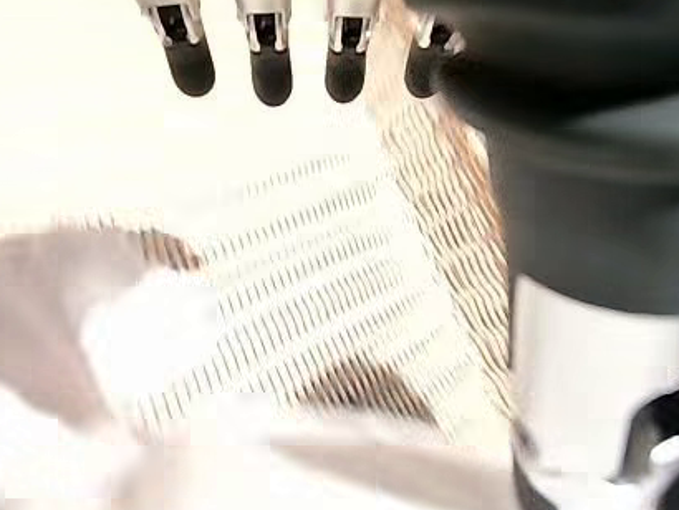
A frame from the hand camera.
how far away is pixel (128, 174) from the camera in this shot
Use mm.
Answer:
233 mm
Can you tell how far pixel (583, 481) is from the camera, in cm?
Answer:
10.5 cm
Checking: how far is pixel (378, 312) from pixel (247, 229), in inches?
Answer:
3.4 in
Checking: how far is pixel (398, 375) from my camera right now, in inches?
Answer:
11.3 in
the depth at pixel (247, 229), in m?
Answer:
0.260 m
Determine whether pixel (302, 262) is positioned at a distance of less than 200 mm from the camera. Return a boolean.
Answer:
False
